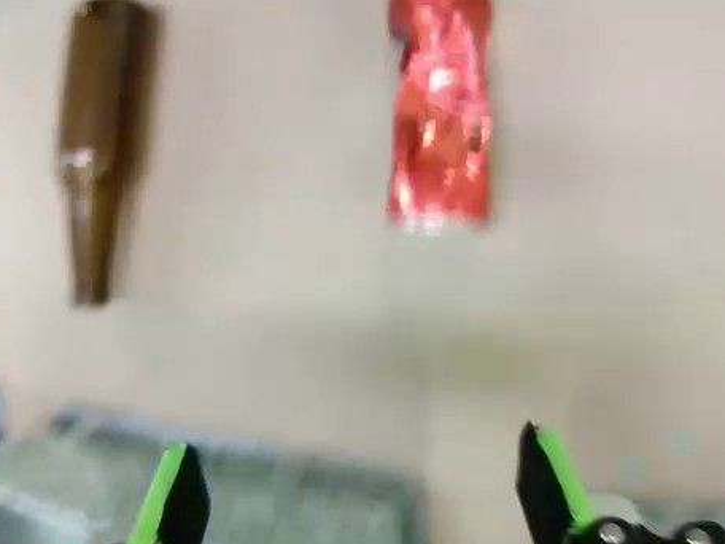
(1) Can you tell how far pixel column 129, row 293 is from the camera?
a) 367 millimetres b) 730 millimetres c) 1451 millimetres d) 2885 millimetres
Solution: a) 367 millimetres
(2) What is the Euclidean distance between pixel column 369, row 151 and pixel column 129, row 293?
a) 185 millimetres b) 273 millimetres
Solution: a) 185 millimetres
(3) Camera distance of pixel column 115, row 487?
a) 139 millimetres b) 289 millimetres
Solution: b) 289 millimetres
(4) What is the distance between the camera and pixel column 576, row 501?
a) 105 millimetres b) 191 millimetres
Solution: a) 105 millimetres
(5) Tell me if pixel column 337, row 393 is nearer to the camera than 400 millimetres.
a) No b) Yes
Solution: b) Yes
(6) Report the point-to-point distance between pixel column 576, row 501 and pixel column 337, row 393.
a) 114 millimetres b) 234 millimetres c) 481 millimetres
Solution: b) 234 millimetres
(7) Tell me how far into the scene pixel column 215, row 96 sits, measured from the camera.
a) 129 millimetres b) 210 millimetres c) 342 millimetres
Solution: c) 342 millimetres
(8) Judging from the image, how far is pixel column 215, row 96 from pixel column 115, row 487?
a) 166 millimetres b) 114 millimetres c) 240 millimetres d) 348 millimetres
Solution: c) 240 millimetres
